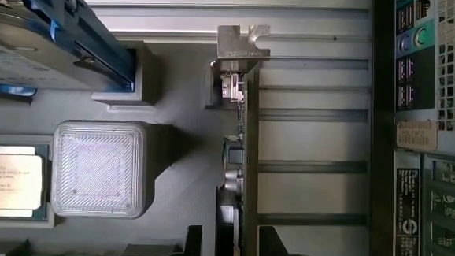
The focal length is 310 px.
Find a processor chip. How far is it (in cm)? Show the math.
Pixel: (11, 176)
Edge pixels: (11, 208), (13, 154)
Span in pixels = sqrt((13 - 11)^2 + (208 - 154)^2) = 54 px
True span: about 3.8 cm
Distance from the camera = focal length * true span / span in pixels = 310 * 3.8 / 54 = 21.8 cm
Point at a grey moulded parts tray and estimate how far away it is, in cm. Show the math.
Pixel: (107, 163)
Edge pixels: (109, 217), (113, 121)
Span in pixels = sqrt((113 - 109)^2 + (217 - 121)^2) = 96 px
True span: about 2.8 cm
Distance from the camera = focal length * true span / span in pixels = 310 * 2.8 / 96 = 9.0 cm
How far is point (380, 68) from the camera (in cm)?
21.8
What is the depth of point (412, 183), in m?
0.214
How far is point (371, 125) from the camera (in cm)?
21.8
